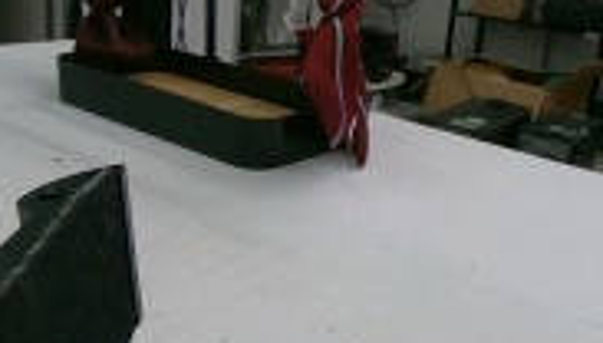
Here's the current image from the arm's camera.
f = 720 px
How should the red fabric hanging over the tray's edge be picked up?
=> Pinch a fold and lift gently.
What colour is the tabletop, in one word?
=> White
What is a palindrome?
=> A palindrome is a word or phrase that reads the same forwards and backwards, such as "level".
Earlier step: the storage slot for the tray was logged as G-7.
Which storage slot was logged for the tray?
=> Slot G-7
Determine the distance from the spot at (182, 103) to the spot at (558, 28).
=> The 3D distance between the spot at (182, 103) and the spot at (558, 28) comes to 277.4 cm.
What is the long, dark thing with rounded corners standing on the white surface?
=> It looks like a shallow black tray with a tan, wood-like inside.
